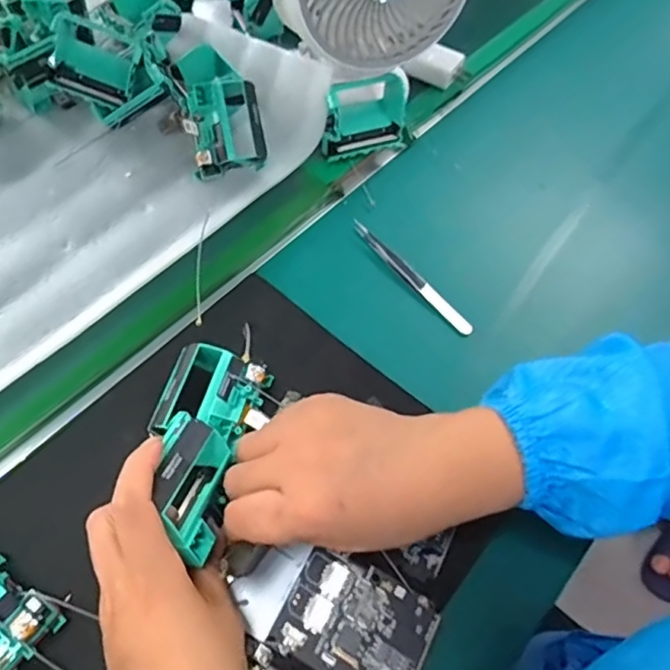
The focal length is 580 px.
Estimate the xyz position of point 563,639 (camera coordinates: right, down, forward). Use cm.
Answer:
(15.0, 20.2, 41.0)

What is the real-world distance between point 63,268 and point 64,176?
97mm

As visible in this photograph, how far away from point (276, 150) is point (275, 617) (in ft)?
1.197

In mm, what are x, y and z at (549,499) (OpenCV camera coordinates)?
(107, 83, 311)

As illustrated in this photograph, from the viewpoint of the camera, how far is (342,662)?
317 mm

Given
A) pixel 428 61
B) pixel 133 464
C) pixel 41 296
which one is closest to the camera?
pixel 133 464

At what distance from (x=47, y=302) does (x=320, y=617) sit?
0.280 m

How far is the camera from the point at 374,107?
525 millimetres

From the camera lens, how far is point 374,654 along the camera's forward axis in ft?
1.049

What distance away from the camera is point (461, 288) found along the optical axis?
4.506ft

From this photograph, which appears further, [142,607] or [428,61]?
[428,61]

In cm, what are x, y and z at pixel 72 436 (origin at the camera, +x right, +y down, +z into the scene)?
(-17.8, 6.9, 37.7)

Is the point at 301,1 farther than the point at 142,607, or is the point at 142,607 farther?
the point at 301,1

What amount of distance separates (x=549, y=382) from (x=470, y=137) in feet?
2.953

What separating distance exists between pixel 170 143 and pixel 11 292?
0.188m

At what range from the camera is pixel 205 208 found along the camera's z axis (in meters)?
0.457

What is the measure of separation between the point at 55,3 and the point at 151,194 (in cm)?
21.2

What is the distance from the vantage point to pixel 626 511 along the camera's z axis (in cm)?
29.6

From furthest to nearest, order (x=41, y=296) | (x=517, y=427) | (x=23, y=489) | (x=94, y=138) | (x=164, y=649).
(x=94, y=138)
(x=41, y=296)
(x=23, y=489)
(x=517, y=427)
(x=164, y=649)

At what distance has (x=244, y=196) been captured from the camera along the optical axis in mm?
460

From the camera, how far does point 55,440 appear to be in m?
0.375

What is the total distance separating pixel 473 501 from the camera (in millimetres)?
301

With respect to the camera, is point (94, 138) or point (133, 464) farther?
point (94, 138)
